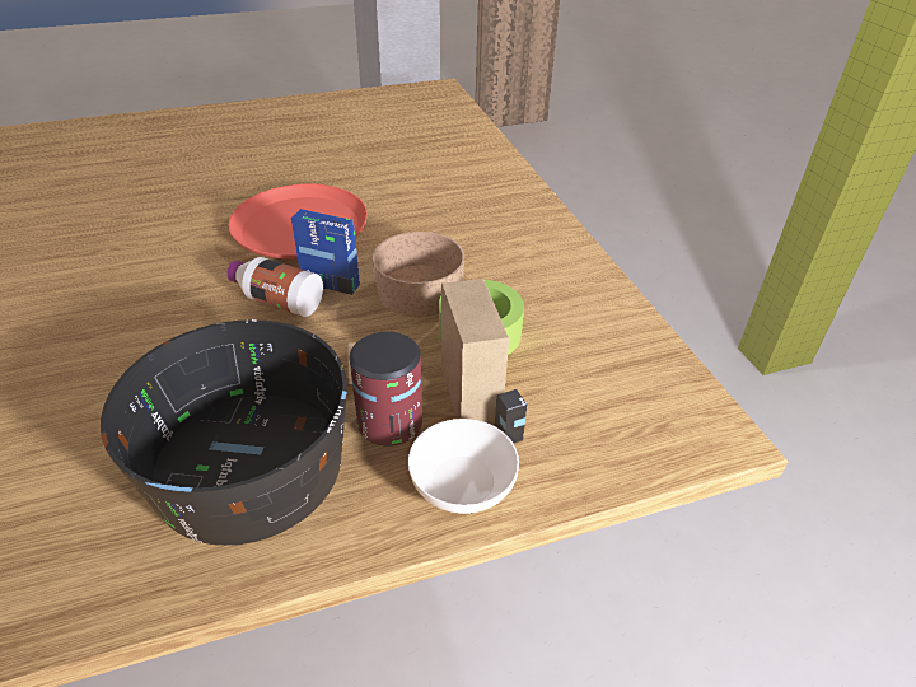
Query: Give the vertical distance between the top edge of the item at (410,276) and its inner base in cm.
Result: 5.4
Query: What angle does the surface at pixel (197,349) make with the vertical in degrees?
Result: 8
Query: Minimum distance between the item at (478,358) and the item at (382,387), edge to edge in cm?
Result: 3.8
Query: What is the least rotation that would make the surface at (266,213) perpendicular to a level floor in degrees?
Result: 89
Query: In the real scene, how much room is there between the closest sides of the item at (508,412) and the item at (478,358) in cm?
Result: 0.4
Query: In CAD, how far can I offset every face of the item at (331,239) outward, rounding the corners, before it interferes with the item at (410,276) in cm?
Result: 2.4
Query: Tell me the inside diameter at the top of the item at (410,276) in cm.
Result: 12.0
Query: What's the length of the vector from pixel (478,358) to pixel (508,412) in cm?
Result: 6.9
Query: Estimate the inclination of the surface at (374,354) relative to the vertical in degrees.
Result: 90
